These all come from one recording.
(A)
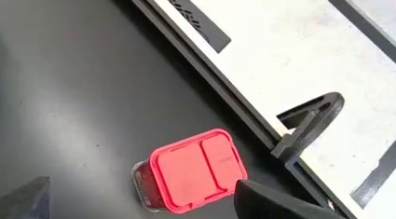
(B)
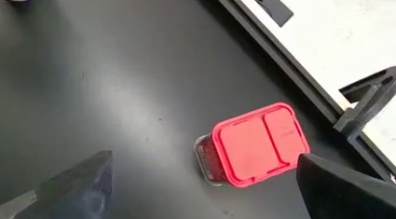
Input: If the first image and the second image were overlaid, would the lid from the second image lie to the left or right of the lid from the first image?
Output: right
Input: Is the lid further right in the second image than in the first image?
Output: yes
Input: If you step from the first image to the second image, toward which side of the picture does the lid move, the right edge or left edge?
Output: right edge
